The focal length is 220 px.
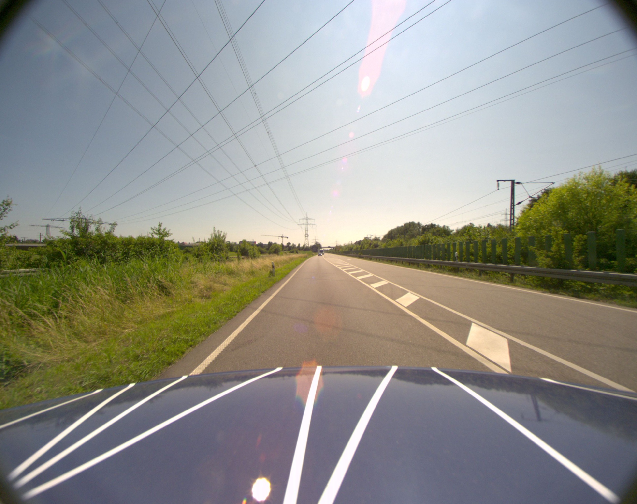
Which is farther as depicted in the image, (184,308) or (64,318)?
(184,308)

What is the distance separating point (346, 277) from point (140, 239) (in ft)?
53.0

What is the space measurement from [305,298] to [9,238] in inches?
559

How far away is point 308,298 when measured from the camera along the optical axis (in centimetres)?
814

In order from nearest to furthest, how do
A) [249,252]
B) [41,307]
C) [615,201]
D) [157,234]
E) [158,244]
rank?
[41,307] → [615,201] → [158,244] → [157,234] → [249,252]

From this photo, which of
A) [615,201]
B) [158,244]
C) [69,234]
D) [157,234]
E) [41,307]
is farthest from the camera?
[157,234]

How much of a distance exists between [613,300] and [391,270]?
11485mm

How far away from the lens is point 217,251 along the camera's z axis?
29460 mm

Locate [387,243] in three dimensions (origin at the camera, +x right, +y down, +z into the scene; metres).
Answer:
(12.08, -2.02, 40.00)

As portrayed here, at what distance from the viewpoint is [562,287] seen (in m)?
7.83

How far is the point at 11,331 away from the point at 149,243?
16599 millimetres

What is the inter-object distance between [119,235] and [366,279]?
18.5m

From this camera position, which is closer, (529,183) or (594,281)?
(594,281)

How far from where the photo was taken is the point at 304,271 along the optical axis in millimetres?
18614

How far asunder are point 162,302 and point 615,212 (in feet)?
58.8

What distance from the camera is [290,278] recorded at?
14.4 m

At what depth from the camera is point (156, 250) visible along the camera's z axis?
18.2 meters

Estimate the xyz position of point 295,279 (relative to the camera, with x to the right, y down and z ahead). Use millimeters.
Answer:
(-1508, 1531, 13978)

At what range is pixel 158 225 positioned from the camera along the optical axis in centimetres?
1987

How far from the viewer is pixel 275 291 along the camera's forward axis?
9.71 m

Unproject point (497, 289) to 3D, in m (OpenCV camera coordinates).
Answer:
(6.95, 1.36, 8.78)

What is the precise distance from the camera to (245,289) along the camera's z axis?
10.1m

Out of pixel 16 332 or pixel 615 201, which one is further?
pixel 615 201
